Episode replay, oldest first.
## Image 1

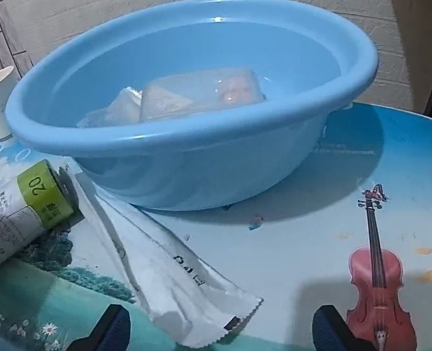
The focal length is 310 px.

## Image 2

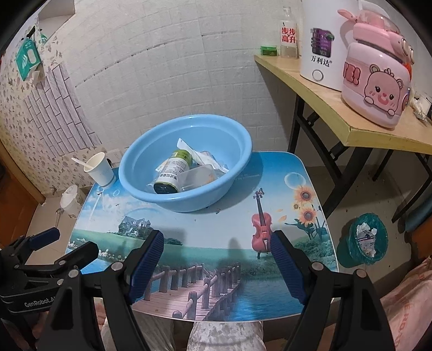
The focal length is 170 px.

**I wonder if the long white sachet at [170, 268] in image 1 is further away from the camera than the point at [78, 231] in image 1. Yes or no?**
No

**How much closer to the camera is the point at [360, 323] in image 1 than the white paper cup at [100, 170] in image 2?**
210 mm

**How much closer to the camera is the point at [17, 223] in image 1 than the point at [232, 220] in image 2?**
109 mm

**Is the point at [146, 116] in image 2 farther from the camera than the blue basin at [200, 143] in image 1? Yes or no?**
Yes

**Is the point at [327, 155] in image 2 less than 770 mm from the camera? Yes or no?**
Yes

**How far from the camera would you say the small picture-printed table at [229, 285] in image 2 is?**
Approximately 207 mm

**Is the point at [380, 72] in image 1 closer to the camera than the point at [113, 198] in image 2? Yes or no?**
No

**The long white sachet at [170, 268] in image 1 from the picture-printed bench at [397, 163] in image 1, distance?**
Approximately 194 mm

